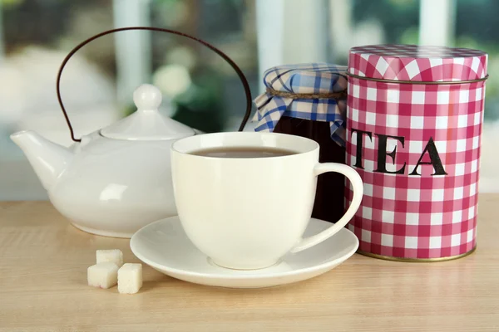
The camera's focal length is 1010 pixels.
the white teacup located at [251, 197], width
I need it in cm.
11.6 centimeters
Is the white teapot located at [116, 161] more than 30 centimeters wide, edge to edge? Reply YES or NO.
NO
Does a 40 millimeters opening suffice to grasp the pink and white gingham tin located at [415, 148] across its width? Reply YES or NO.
NO
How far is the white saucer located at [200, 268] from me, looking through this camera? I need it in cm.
66.0 centimeters
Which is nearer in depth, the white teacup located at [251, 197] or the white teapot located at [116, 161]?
The white teacup
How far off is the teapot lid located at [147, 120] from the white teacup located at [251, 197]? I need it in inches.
6.5 inches
